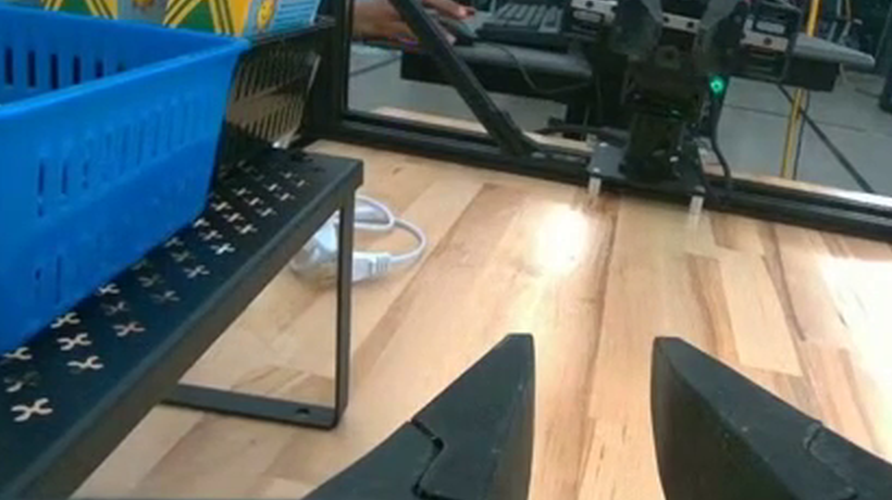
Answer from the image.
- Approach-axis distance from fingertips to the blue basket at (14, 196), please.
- Approx. 3.1 centimeters.
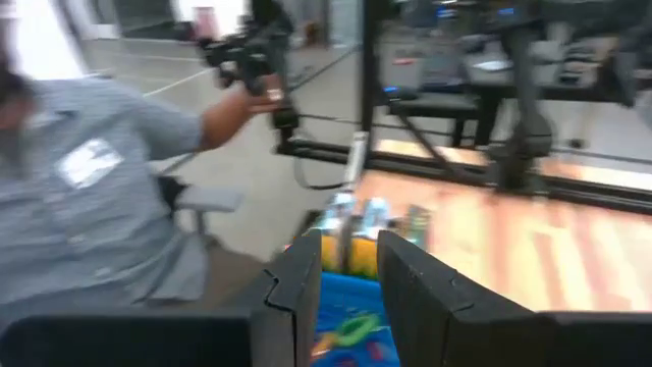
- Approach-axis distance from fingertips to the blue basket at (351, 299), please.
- Approx. 20.5 centimeters.
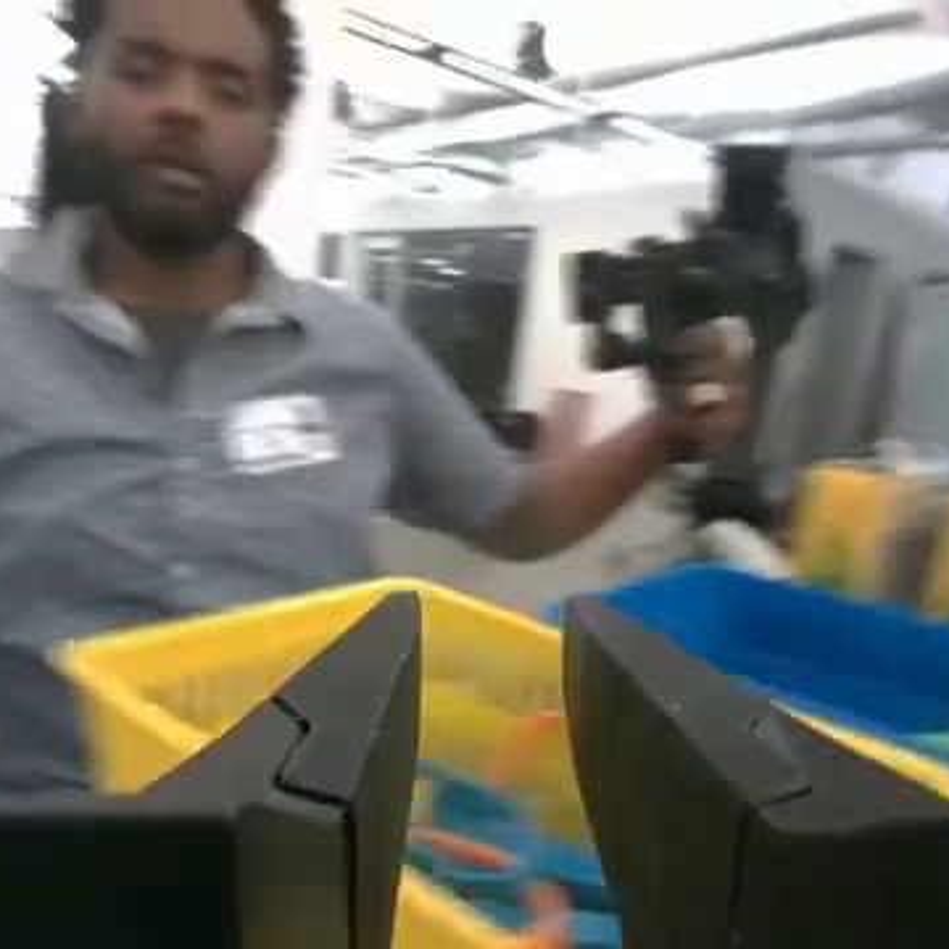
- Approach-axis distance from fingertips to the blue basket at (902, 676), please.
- Approx. 14.2 centimeters.
